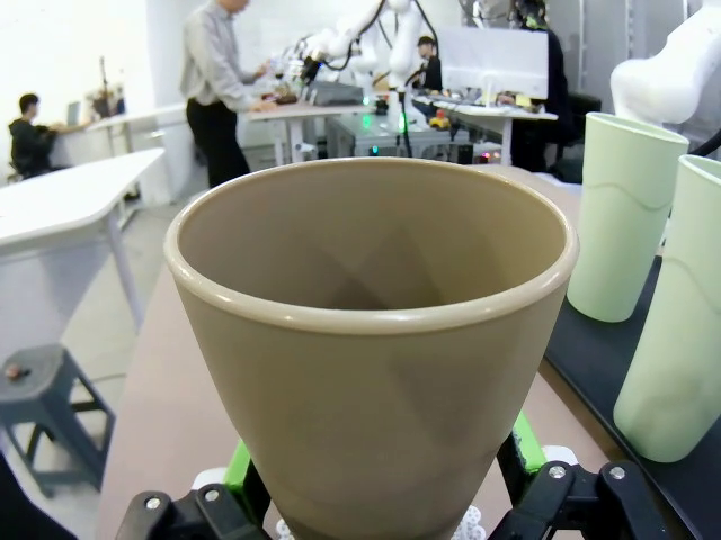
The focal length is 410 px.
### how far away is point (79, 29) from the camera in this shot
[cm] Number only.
260.6

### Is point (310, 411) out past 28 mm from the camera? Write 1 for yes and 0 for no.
1

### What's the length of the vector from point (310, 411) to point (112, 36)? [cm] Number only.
407.2

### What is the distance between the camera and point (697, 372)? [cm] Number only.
14.3

